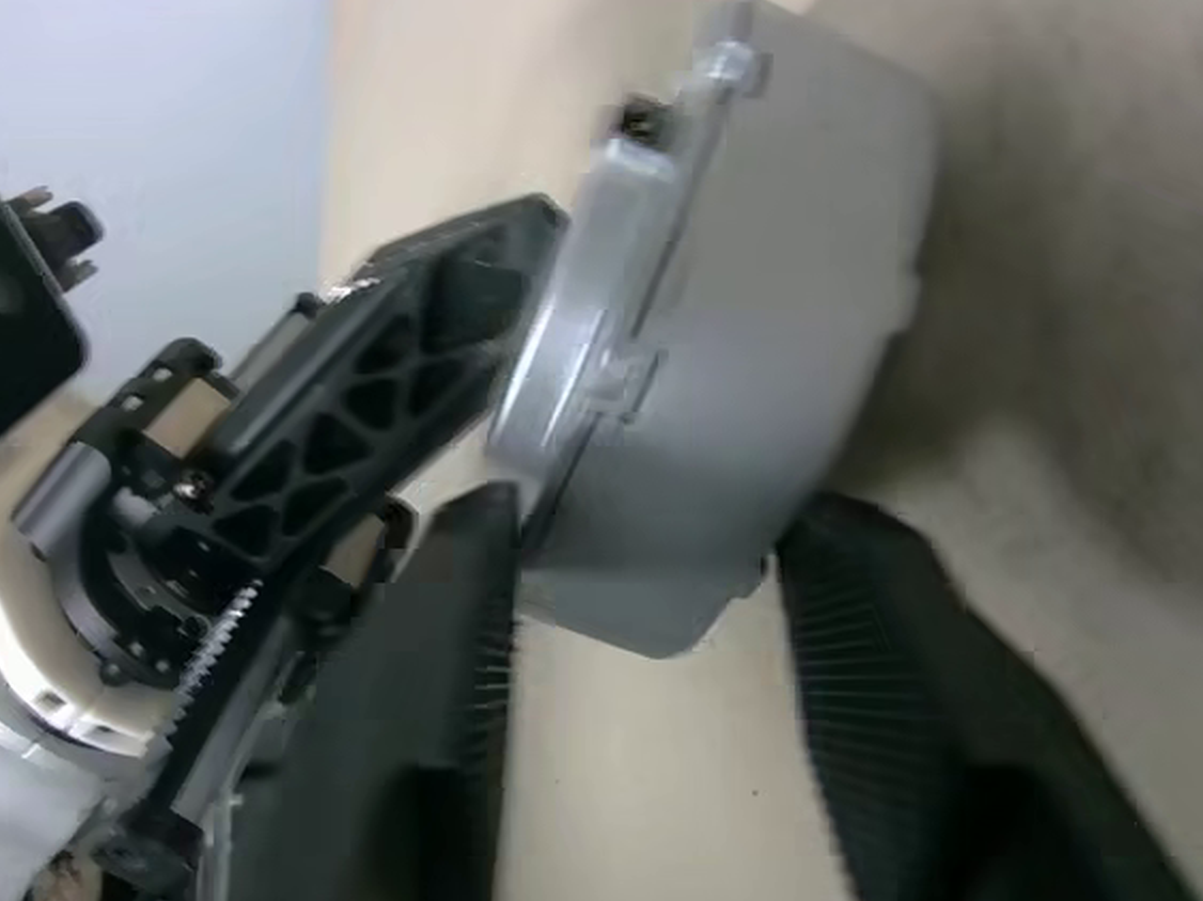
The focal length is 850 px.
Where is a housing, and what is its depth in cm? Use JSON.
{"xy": [770, 306], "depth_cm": 7.7}
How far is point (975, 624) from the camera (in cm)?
6.7
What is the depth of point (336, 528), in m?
0.135
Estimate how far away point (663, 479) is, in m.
0.082
